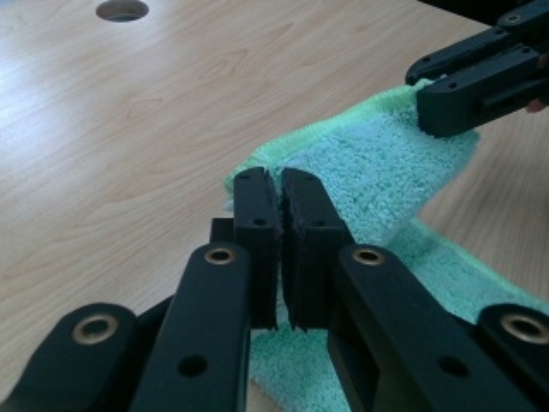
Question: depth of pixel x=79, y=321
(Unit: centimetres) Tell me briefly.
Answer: Measured from the camera, pixel x=79, y=321 is 5.8 centimetres away.

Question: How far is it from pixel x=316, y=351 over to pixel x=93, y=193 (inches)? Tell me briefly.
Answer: The actual distance between pixel x=316, y=351 and pixel x=93, y=193 is close to 5.8 inches.

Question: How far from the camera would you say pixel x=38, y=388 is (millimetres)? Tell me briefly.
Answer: The depth of pixel x=38, y=388 is 47 millimetres.

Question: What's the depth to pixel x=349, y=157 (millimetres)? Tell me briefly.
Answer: The camera is separated from pixel x=349, y=157 by 131 millimetres.

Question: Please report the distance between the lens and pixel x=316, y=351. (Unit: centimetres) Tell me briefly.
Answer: Pixel x=316, y=351 lies at roughly 16.4 centimetres from the camera.

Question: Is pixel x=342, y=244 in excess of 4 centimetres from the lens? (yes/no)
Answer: Yes

